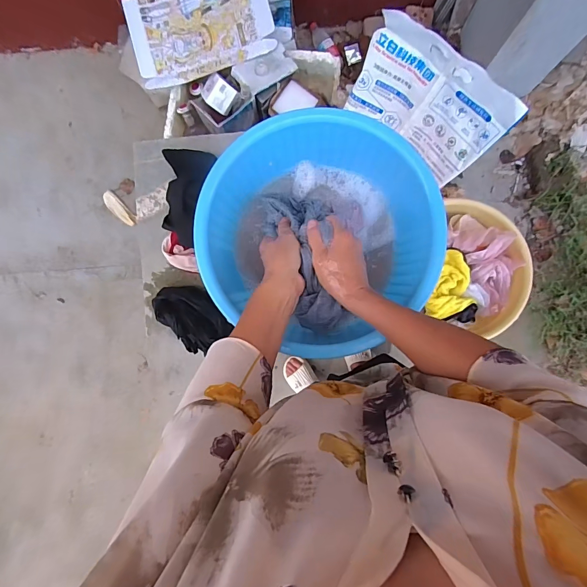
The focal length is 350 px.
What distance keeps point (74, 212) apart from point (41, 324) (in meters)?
0.51

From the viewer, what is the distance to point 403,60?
762 millimetres

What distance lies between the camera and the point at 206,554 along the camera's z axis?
0.20 m

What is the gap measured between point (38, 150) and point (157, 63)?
30.33 inches

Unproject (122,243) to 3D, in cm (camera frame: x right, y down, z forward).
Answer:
(-75.5, -22.3, 157.2)

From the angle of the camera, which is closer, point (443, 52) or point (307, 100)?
point (443, 52)

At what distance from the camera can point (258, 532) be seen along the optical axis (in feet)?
0.68

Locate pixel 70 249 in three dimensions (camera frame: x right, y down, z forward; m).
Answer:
(-0.987, -0.194, 1.570)

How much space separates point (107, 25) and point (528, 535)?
2.51 meters

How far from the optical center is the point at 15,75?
1.56 metres

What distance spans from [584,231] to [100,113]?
2191mm

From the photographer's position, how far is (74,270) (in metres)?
1.57

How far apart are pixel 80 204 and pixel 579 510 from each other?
6.041 ft

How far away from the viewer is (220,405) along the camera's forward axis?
1.207 feet

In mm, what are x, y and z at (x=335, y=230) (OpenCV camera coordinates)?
(60, -88, 498)

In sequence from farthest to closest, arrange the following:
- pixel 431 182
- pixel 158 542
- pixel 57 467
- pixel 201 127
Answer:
pixel 57 467, pixel 201 127, pixel 431 182, pixel 158 542

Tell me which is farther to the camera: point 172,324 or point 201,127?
point 201,127

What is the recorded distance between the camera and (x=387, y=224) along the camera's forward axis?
60.9cm

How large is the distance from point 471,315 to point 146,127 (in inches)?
59.84

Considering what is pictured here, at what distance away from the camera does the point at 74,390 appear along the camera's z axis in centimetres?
154.0

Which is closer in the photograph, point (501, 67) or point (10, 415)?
point (501, 67)

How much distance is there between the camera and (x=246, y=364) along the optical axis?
0.41 meters

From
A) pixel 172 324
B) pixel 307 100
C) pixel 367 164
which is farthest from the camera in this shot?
pixel 307 100
